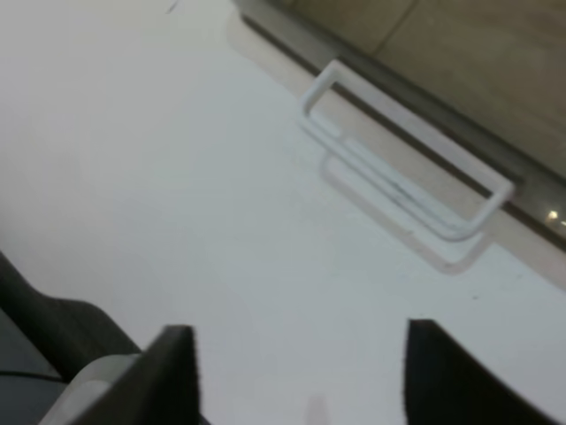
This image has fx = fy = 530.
Please tell me the depth of the handle at pixel (402, 169) as seen from the camera. Report lengths in centimetres.
25.7

Judging from the image, how far is the handle at pixel (402, 169) from the spot at pixel (241, 103)? Report lengths in centimetres.
9.6

Estimate the distance from the camera to the spot at pixel (143, 208). Report lengths in centimetres.
29.8

The spot at pixel (131, 20) is how far from the spot at pixel (143, 208)? Report lengths in centimetres.
12.1

